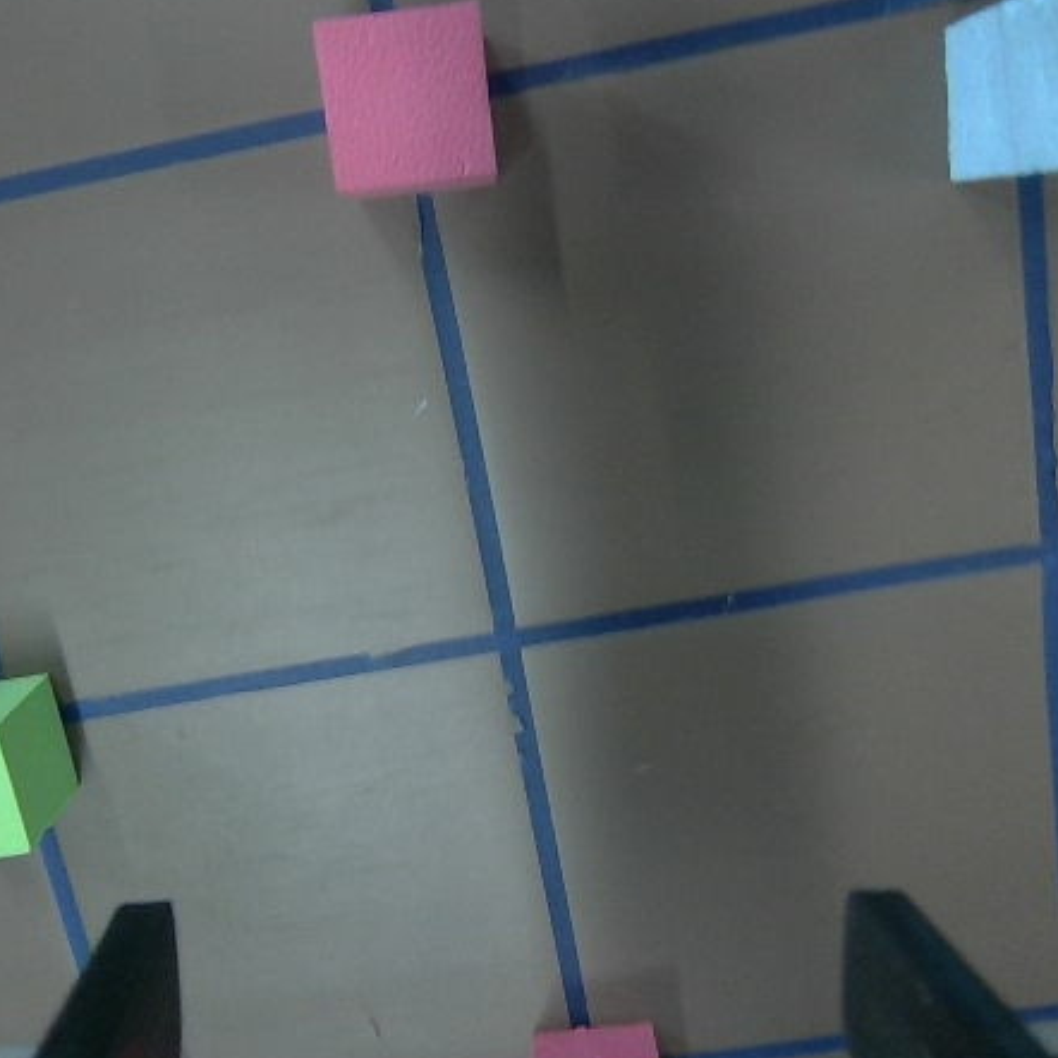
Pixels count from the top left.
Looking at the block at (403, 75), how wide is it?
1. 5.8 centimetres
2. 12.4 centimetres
1
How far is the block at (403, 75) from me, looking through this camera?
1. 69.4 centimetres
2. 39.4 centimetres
2
